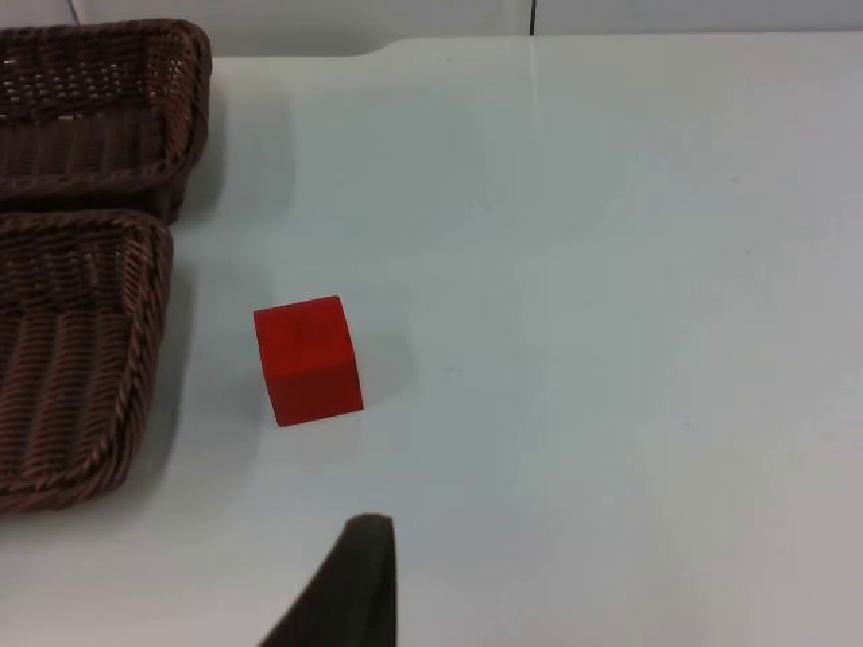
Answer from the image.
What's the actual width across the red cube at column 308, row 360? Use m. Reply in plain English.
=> The estimated width of the red cube at column 308, row 360 is 0.048 meters.
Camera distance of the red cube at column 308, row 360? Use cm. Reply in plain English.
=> The camera sees the red cube at column 308, row 360 at a depth of 43.3 centimeters.
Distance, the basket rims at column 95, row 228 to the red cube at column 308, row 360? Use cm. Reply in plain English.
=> The direct distance between the basket rims at column 95, row 228 and the red cube at column 308, row 360 works out to 15.8 centimeters.
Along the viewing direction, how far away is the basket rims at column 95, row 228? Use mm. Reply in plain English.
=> The basket rims at column 95, row 228 sits 480 millimeters from the camera.
